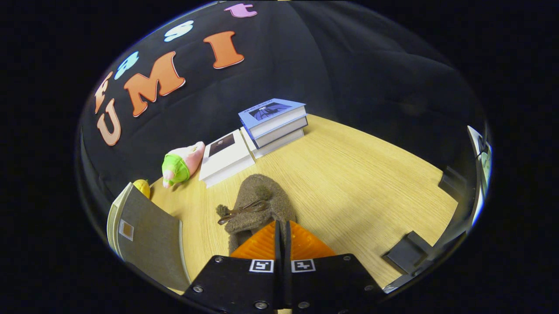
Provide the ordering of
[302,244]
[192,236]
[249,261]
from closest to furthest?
[249,261] < [302,244] < [192,236]

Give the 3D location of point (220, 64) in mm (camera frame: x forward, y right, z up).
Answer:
(489, -314, 556)

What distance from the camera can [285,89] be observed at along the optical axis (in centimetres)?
69.3

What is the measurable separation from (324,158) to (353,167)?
0.070m

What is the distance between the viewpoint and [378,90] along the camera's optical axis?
517 millimetres

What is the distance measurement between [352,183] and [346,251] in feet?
0.421

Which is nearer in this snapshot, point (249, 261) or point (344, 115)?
point (249, 261)

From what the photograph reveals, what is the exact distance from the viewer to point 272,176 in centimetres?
30.7

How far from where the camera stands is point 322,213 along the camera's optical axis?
0.195 meters

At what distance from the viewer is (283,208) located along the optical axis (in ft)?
0.525

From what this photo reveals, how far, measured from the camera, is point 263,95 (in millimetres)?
686

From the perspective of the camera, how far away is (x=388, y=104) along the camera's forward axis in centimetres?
52.3

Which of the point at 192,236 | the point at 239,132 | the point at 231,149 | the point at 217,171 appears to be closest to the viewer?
the point at 192,236

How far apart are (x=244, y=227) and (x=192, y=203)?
0.287 metres

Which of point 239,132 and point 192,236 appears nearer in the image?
point 192,236

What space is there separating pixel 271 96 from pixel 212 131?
385mm

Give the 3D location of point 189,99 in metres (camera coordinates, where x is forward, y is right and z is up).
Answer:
(0.522, -0.463, 0.355)

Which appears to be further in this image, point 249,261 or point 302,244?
point 302,244

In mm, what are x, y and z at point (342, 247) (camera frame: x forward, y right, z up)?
(141, 74, -124)

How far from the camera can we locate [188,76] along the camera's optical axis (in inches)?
17.57

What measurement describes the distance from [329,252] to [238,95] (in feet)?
2.524

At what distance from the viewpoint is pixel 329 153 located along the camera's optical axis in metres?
0.304

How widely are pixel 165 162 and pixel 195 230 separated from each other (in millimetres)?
281
